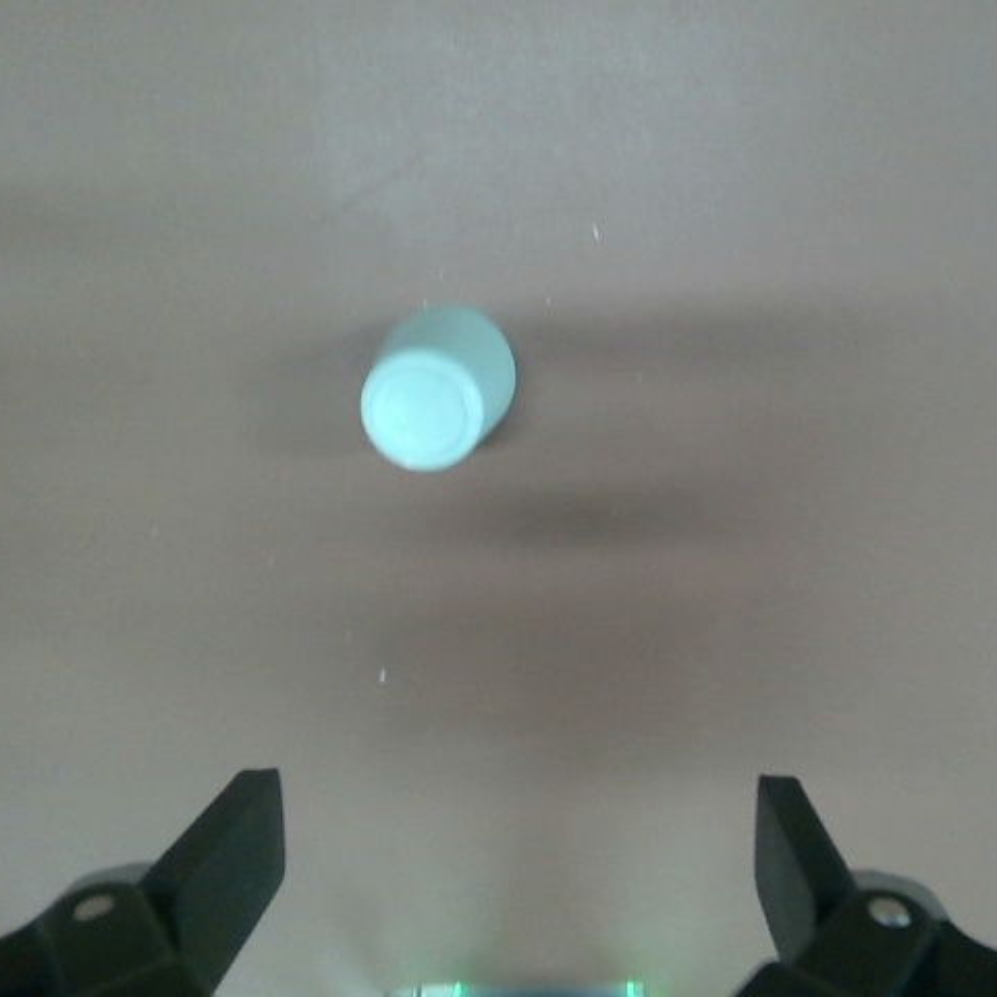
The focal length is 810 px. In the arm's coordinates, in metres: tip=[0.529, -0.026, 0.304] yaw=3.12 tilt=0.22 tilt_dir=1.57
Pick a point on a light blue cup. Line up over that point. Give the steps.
Light blue cup: at (439, 389)
Spot straight below the gripper: (553, 430)
Offset right in the picture ~ -0.050 m
Offset up in the picture ~ 0.040 m
Picture right, in the arm's axes = (cos(yaw), sin(yaw)) = (cos(3.12), sin(3.12)) = (-1.000, 0.022)
Picture up, in the arm's axes = (-sin(yaw), cos(yaw)) = (-0.022, -1.000)
Move = offset right * picture right + offset up * picture up = -0.050 * (-1.000, 0.022) + 0.040 * (-0.022, -1.000) = (0.049, -0.041) m
Goal = tip + move = (0.529, -0.026) + (0.049, -0.041) = (0.578, -0.067) m
Distance to move = sqrt(0.049**2 + (-0.041)**2) = 0.064 m
Lined up before the move (within 0.02 m)? 0.064 >= 0.02, so no
